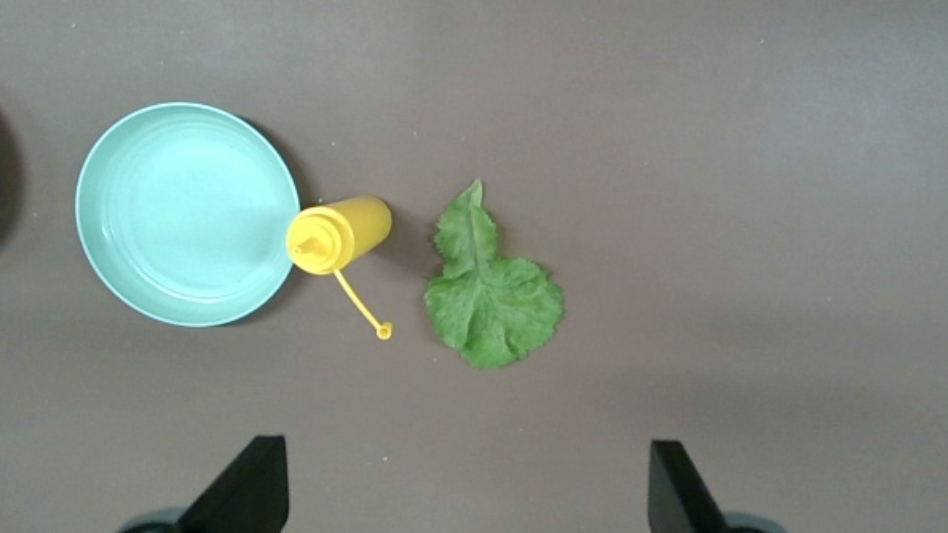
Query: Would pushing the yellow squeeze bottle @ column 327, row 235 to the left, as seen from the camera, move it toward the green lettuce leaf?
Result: No
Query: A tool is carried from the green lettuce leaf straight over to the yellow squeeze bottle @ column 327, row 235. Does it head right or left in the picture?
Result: Left
